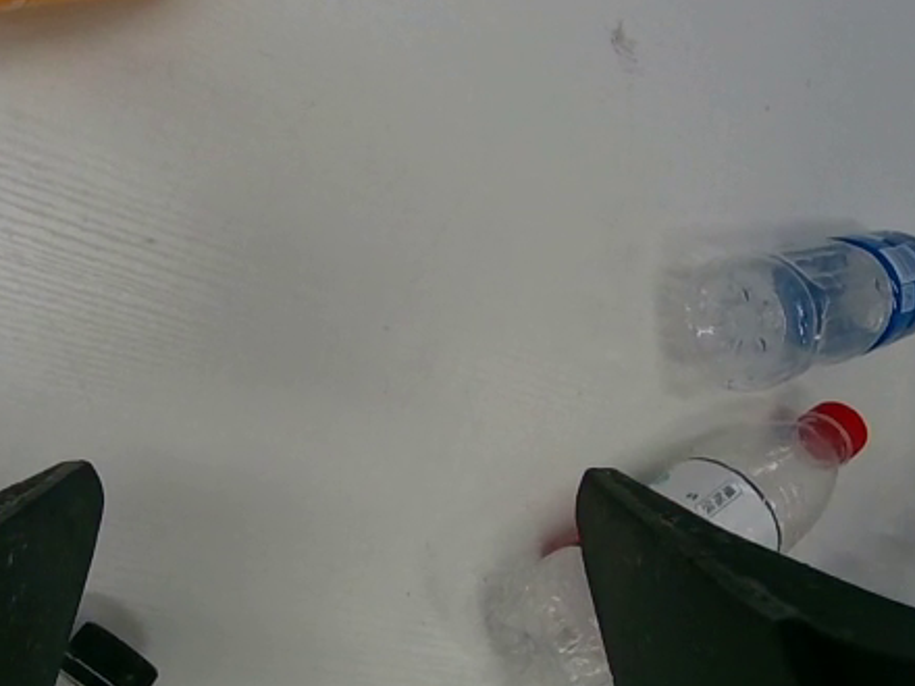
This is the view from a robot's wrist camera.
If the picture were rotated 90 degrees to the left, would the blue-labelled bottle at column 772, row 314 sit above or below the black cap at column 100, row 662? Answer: above
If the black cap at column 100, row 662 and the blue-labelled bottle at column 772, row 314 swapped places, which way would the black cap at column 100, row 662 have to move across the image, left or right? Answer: right
